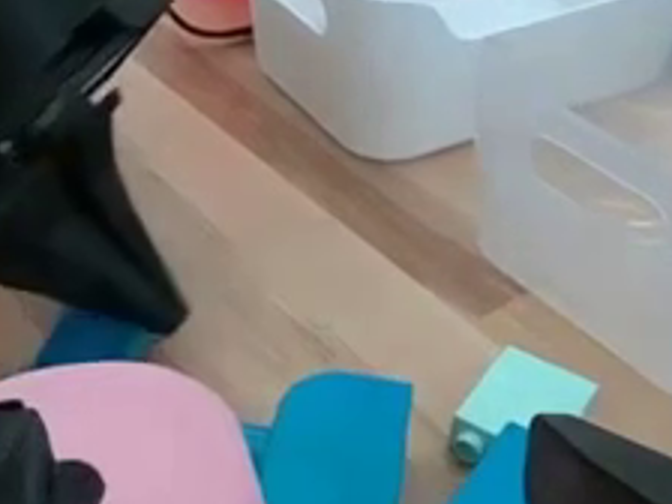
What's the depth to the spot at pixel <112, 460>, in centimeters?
around 21.0 cm

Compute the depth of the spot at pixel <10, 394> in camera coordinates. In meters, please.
around 0.225 m

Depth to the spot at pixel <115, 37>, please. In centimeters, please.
around 33.1 cm

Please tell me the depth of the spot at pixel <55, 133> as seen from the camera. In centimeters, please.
around 30.8 cm

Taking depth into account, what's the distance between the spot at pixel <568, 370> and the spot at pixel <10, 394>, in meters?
around 0.203 m

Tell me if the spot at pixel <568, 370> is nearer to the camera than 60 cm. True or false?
true

